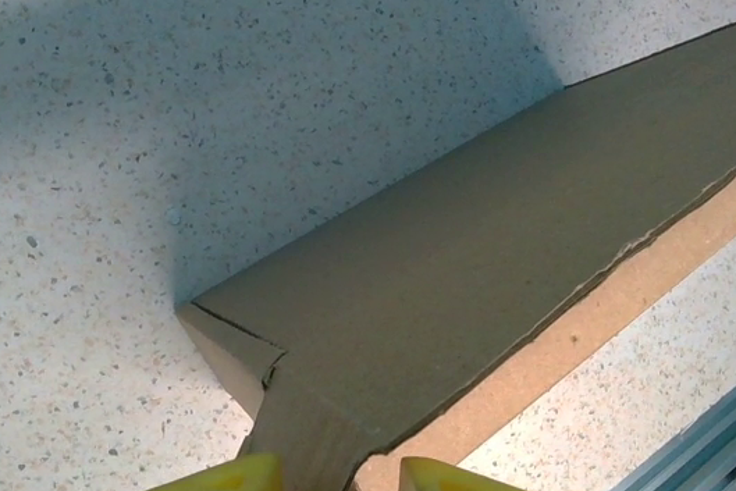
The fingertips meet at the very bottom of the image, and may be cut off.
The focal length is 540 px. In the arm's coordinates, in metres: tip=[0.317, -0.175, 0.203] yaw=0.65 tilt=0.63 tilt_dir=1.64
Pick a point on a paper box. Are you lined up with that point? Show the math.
Paper box: at (500, 259)
Spot straight below the gripper: (339, 484)
Gap right in the picture ≈ 0.048 m
Gap up in the picture ≈ 0.043 m
Picture right, in the arm's axes = (cos(yaw), sin(yaw)) = (cos(0.65), sin(0.65)) = (0.796, 0.605)
Picture up, in the arm's axes = (-sin(yaw), cos(yaw)) = (-0.605, 0.796)
Move = gap right × picture right + gap up × picture up = 0.048 × (0.796, 0.605) + 0.043 × (-0.605, 0.796) = (0.012, 0.063) m
Target = tip + move = (0.317, -0.175) + (0.012, 0.063) = (0.329, -0.112) m
Length of the move = √(0.012² + 0.063²) = 0.064 m
Lined up (within 0.02 m)? 0.064 ≥ 0.02, so no
